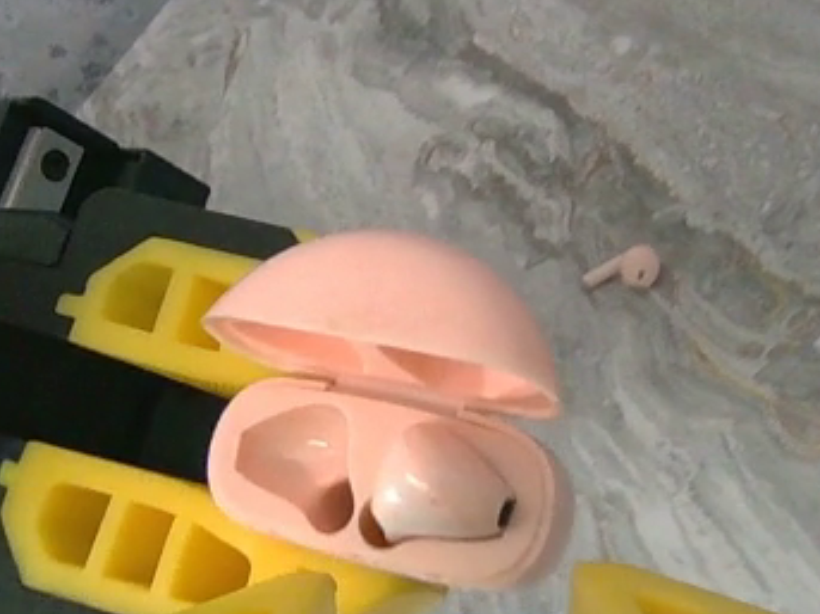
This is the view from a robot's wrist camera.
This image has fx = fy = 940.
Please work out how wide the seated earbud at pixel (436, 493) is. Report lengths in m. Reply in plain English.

Something like 0.015 meters.

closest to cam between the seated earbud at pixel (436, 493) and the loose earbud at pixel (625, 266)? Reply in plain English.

That would be the seated earbud.

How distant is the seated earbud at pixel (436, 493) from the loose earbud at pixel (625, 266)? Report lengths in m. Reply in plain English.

I'd say 0.272 meters.

